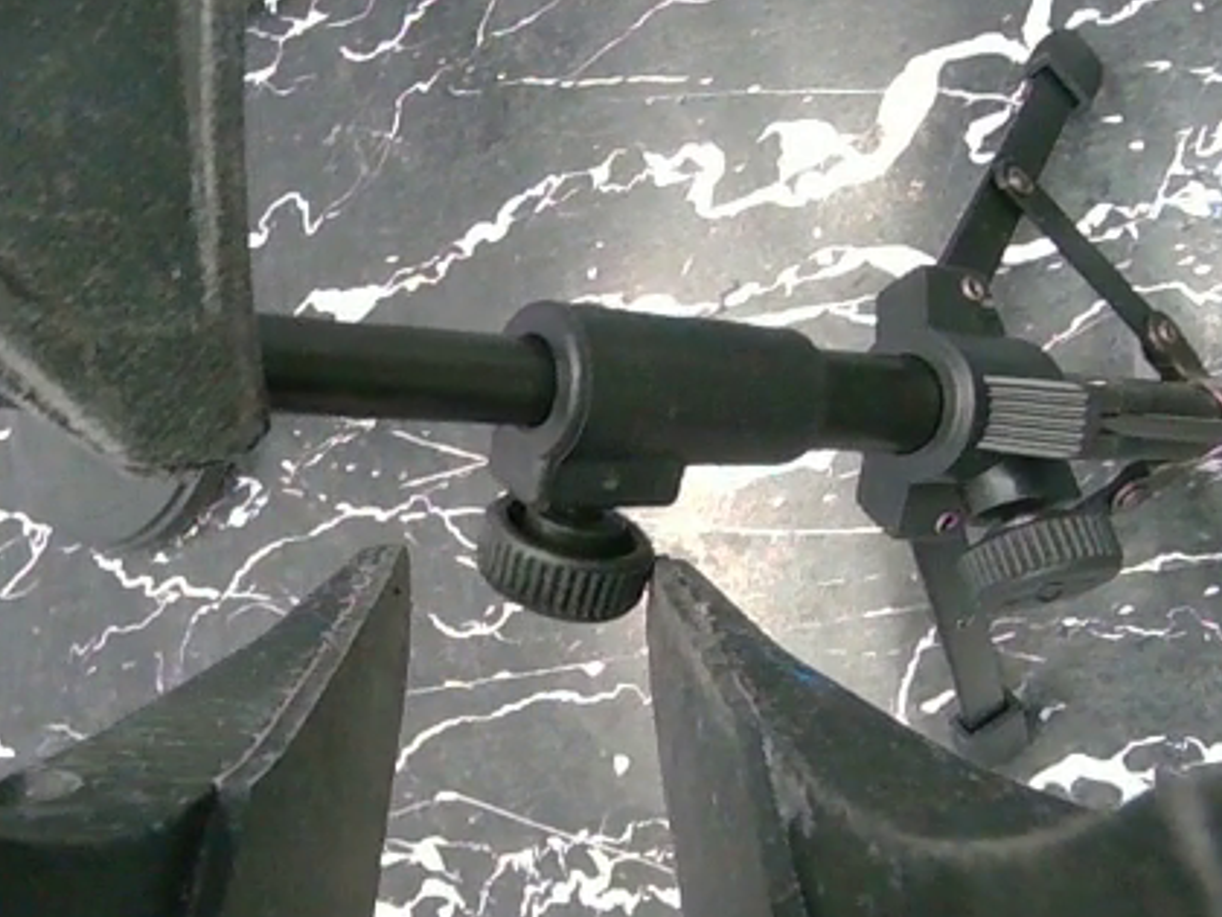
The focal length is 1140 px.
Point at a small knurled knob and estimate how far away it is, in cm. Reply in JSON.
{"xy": [571, 563], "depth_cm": 13.3}
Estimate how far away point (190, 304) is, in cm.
9.8
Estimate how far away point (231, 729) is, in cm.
8.6
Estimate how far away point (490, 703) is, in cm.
33.7
